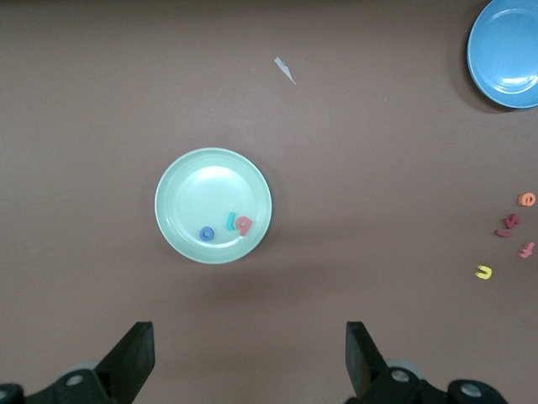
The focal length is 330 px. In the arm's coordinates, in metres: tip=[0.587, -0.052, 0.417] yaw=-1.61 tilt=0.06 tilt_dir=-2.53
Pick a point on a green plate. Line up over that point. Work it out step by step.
Green plate: pixel (194, 203)
Spot straight below the gripper: (258, 210)
Gap right in the image ~ -0.111 m
Gap up in the image ~ 0.014 m
Image right, in the arm's axes = (cos(yaw), sin(yaw)) = (cos(-1.61), sin(-1.61)) = (-0.039, -0.999)
Image up, in the arm's axes = (-sin(yaw), cos(yaw)) = (0.999, -0.039)
Move = gap right * image right + gap up * image up = -0.111 * (-0.039, -0.999) + 0.014 * (0.999, -0.039) = (0.018, 0.110) m
Goal = tip + move = (0.587, -0.052) + (0.018, 0.110) = (0.605, 0.058) m
Distance to move = sqrt(0.018**2 + 0.110**2) = 0.111 m
Lined up already (within 0.02 m)? 0.111 >= 0.02, so no
